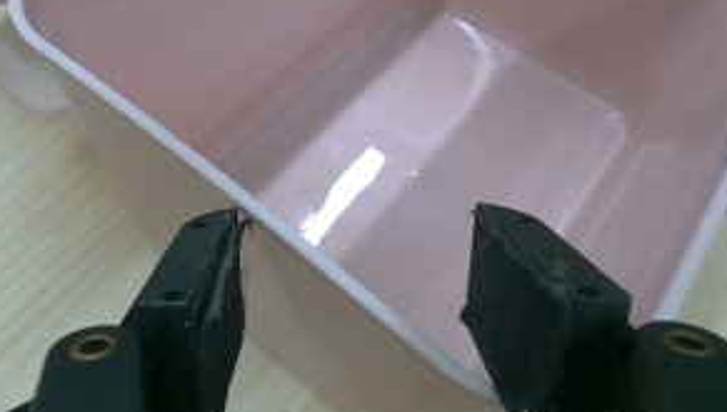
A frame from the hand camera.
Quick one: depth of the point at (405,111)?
275 mm
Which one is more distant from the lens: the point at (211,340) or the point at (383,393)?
the point at (383,393)
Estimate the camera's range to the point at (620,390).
70 mm
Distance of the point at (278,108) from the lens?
264 mm
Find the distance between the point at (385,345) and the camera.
91 mm
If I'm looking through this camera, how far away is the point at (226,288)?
81 mm
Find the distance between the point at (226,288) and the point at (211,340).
10 mm
